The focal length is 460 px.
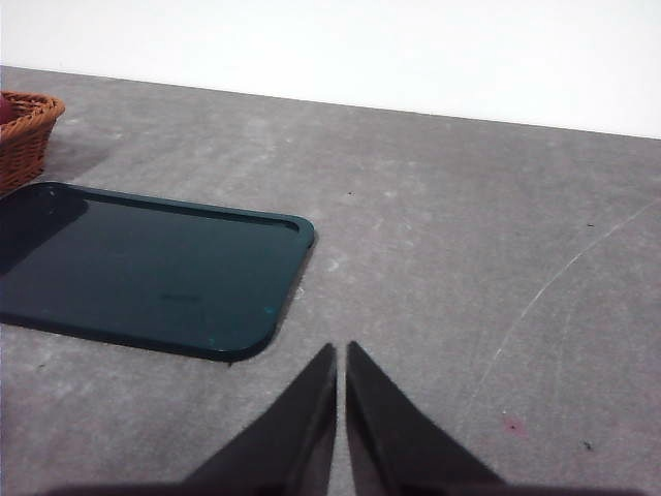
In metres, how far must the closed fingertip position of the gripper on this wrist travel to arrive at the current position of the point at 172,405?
0.160

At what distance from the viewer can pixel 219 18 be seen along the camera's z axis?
684 millimetres

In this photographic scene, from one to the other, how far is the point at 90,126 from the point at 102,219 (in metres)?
0.251

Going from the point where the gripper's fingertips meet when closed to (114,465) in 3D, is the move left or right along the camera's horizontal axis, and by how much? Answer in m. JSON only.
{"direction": "left", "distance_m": 0.105}

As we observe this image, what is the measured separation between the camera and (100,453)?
22.1 cm

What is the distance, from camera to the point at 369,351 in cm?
28.5

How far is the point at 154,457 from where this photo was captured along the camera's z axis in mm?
220

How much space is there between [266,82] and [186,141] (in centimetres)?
22.0

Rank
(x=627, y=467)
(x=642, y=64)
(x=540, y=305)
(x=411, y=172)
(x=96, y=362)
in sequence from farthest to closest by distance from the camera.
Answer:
1. (x=642, y=64)
2. (x=411, y=172)
3. (x=540, y=305)
4. (x=96, y=362)
5. (x=627, y=467)

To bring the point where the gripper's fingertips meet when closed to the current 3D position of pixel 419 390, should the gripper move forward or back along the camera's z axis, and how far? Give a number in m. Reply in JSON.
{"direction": "forward", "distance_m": 0.139}

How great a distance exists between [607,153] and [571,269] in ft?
1.000

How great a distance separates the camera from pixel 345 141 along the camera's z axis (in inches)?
23.01

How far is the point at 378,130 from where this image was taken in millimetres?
626

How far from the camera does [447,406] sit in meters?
0.254

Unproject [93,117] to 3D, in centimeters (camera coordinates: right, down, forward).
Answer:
(-31.6, -16.7, 60.3)

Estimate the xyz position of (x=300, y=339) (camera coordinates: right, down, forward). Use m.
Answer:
(-0.024, 0.058, 0.290)

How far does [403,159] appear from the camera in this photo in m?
0.545

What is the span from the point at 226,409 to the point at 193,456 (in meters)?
0.028

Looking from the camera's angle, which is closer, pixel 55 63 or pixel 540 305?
pixel 540 305

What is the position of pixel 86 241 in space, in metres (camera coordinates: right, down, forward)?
(-0.194, -0.004, 0.361)

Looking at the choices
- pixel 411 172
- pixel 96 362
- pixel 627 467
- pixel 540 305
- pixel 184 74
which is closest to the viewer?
pixel 627 467

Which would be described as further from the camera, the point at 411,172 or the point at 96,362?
the point at 411,172

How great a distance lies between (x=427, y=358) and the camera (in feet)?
0.930

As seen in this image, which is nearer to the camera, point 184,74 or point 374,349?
point 374,349

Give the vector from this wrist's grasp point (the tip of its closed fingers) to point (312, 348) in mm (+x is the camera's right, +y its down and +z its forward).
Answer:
(-17, 33, 162)

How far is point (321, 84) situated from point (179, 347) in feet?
1.747

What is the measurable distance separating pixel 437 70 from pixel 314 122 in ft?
0.631
